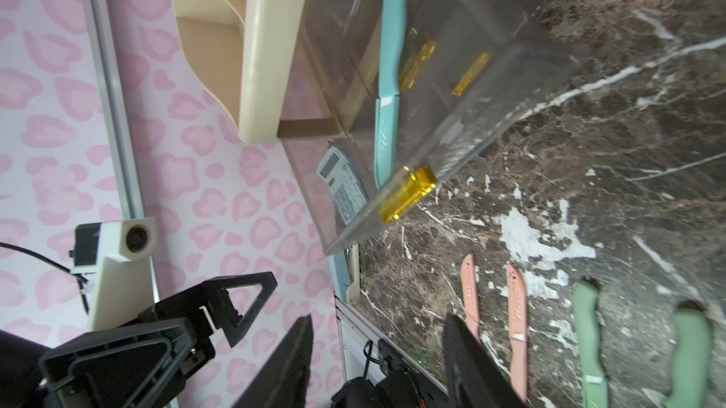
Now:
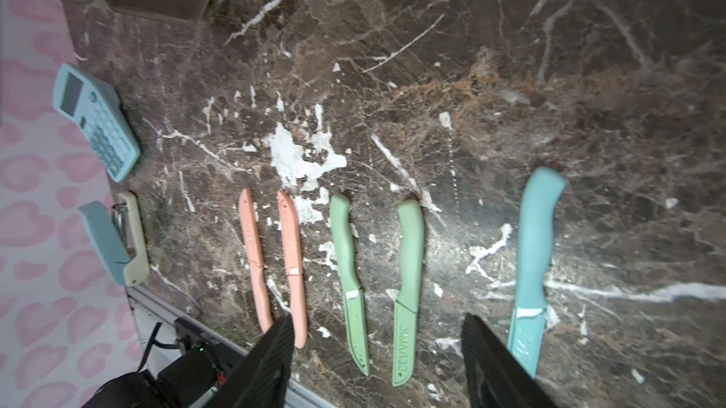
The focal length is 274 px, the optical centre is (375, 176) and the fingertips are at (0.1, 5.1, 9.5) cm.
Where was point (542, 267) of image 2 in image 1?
out of view
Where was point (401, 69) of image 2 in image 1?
[682, 184]
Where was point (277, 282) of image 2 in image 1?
[493, 339]
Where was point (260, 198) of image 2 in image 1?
[483, 263]
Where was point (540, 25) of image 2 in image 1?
out of view
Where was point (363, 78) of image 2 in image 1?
[625, 185]
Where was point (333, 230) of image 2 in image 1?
[574, 313]
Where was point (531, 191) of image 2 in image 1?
out of view
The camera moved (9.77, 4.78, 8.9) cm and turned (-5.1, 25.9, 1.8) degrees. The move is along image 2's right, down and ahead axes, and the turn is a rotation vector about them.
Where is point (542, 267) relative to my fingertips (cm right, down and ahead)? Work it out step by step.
In image 1: out of view, so can't triangulate
Depth by eye ≈ 16.8 cm
Right of the camera ≈ 10.2 cm
Down from the camera ≈ 5.2 cm
Offset = (right, down, depth) - fingertips = (10.2, 5.2, 16.8) - (0.1, 5.1, 9.5) = (10.1, 0.1, 7.3) cm
Between the fingers? no
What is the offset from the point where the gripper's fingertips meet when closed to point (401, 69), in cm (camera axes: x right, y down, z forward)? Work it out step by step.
In image 1: (682, 184)
Lens distortion: small
Corrected for the turn = (682, 184) rotated by (5.1, -25.9, -1.8) degrees = (488, 155)
Shift in x = 488 - 401 = 87 px
Pixels from centre = 488 - 375 = 113 px
Depth = (focal length × move right - pixels from centre × move ahead) / shift = (274 × 9.77 - 113 × 8.9) / 87 = (2676.98 - 1005.7) / 87 = 1671.28 / 87 = 19.2 cm
Right of the camera ≈ 1.8 cm
Down from the camera ≈ -7.0 cm
Offset = (right, down, depth) - fingertips = (1.8, -7.0, 19.2) - (0.1, 5.1, 9.5) = (1.7, -12.1, 9.7) cm
Between the fingers? no
